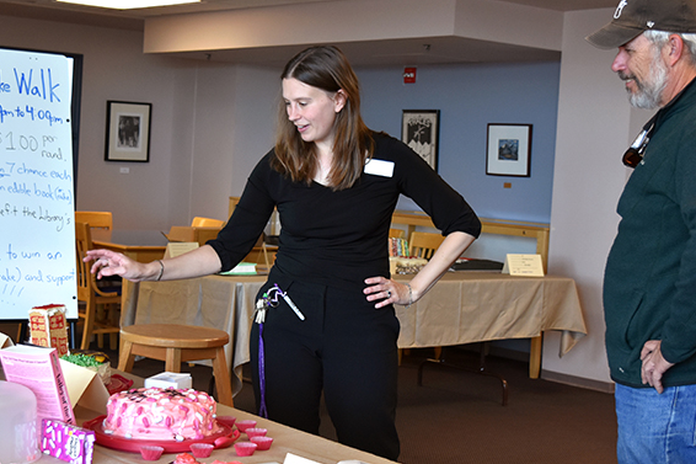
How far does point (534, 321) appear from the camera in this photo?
6048 mm

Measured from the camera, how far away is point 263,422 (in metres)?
1.90

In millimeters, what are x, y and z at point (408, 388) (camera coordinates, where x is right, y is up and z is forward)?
(384, -985, 6069)

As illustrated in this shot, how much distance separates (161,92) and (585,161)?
5.23 m

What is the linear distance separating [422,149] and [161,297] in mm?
3865

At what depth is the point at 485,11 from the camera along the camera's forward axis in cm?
636

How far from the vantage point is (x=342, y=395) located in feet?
7.28

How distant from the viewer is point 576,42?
646 centimetres

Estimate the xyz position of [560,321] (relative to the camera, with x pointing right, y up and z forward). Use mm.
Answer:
(1360, -576, 6185)

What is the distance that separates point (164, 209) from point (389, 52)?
3.77m

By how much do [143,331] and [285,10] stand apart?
4.44 meters

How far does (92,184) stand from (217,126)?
1378 mm

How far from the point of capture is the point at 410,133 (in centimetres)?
853

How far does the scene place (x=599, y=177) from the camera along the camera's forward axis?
6.32 meters

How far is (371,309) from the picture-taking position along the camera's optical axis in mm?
2239

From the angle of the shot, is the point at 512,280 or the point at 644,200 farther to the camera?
the point at 512,280

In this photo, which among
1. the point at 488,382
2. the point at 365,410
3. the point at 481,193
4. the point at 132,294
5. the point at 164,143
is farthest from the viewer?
the point at 164,143

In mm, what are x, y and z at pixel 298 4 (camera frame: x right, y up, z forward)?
(-381, 1737, 7412)

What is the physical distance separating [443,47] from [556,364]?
7.82 ft

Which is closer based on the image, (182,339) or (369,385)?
(369,385)

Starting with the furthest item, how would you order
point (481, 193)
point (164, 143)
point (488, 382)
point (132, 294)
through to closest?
point (164, 143), point (481, 193), point (488, 382), point (132, 294)

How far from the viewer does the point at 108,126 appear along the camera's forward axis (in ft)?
32.2

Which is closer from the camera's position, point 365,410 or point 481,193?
point 365,410
